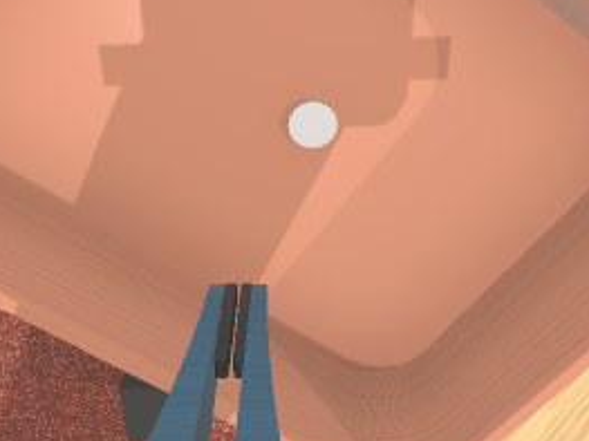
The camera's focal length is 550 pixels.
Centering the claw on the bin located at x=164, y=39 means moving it 3.4 centimeters left and 2.8 centimeters up.
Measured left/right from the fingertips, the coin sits 2.0 centimeters right.
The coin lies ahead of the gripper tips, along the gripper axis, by 10.4 centimeters.
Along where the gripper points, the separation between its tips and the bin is 10.5 centimeters.
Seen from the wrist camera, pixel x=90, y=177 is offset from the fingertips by 6.8 centimeters left.
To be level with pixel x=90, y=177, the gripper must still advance 10.3 centimeters.
